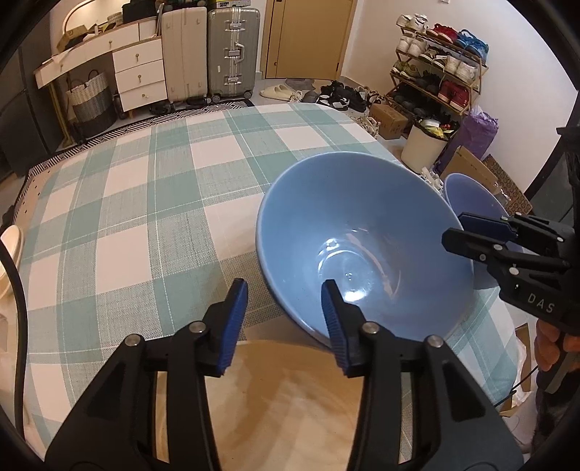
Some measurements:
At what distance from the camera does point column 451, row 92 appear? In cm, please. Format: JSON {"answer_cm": 116.5}
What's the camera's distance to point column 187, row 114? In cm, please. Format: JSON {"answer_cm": 159.5}
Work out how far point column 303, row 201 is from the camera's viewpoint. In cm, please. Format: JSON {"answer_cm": 22.1}
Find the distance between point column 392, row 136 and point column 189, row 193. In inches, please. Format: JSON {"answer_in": 74.8}
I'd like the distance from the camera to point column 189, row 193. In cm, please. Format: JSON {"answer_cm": 32.2}
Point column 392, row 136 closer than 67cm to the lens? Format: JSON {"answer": false}
